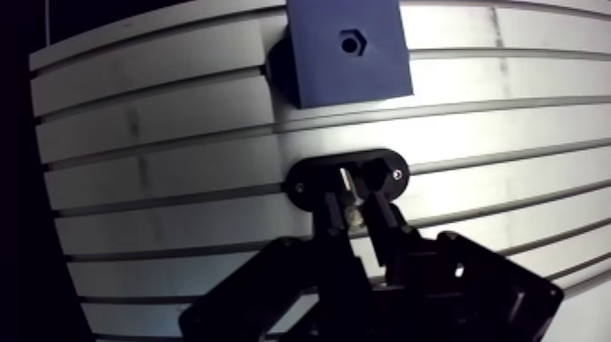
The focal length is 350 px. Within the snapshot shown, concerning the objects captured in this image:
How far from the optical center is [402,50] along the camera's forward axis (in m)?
0.209

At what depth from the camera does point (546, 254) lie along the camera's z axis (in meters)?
0.305

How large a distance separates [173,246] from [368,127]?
0.205m

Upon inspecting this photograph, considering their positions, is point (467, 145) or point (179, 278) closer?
point (467, 145)

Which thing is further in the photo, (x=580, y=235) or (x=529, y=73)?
(x=580, y=235)

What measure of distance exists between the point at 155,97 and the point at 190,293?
7.31 inches

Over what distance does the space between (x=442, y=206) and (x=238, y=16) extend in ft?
0.811

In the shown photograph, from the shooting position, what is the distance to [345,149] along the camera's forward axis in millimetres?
290

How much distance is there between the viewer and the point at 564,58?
0.273 metres

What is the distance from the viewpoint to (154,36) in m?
0.280

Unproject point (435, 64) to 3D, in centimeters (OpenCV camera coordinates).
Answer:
(12.5, -9.7, 27.6)

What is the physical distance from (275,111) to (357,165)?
8.0 cm

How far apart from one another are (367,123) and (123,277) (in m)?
0.279

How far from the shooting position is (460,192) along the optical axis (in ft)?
0.968

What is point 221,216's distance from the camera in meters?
0.301

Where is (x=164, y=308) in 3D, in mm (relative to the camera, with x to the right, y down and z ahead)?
(-130, 136, 318)

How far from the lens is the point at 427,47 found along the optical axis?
0.897 ft

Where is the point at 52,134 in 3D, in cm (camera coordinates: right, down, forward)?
(-24.2, -4.1, 29.0)

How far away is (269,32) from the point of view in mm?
275

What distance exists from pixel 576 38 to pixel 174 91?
421mm

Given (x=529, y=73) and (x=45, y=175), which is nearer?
(x=529, y=73)
